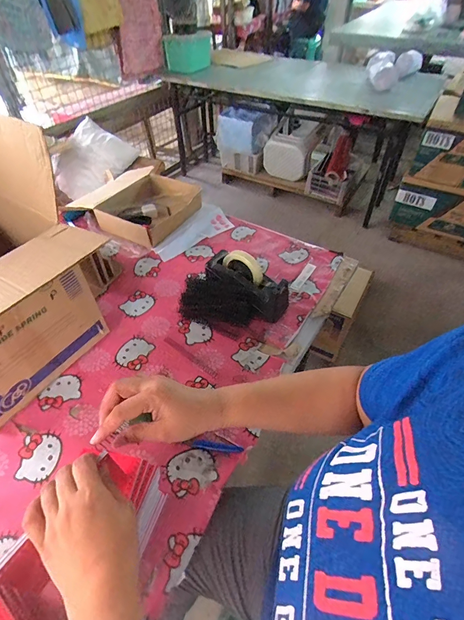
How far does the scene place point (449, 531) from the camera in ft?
0.670

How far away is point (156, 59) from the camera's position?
2057 millimetres

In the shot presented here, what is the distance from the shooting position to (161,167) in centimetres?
175.2

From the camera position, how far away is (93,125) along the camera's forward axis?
1.793 metres

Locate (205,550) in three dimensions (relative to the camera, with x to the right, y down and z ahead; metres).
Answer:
(-0.043, 0.385, 0.541)

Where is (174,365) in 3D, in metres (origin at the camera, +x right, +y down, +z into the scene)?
(-0.123, 0.117, 0.718)

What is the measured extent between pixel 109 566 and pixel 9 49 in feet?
6.760

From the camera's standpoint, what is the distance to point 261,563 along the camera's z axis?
513 millimetres

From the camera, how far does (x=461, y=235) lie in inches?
75.02

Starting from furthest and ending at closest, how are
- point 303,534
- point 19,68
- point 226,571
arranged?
point 19,68 > point 226,571 > point 303,534

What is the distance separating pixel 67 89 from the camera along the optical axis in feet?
6.040

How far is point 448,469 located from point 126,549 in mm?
268

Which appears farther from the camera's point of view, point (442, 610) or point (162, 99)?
point (162, 99)

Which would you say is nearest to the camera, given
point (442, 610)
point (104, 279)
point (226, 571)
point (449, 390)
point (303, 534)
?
point (442, 610)

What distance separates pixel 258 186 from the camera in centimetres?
248.1

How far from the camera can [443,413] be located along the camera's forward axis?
0.248m

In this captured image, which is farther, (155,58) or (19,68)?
(155,58)

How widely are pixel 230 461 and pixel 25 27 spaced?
2020 mm

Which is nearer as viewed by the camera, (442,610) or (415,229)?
(442,610)

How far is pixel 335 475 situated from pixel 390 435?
0.060 meters

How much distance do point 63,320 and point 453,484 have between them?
2.067ft

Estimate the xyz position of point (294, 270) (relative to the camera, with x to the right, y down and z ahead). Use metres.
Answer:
(0.174, -0.108, 0.934)

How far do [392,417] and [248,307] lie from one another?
1.655ft
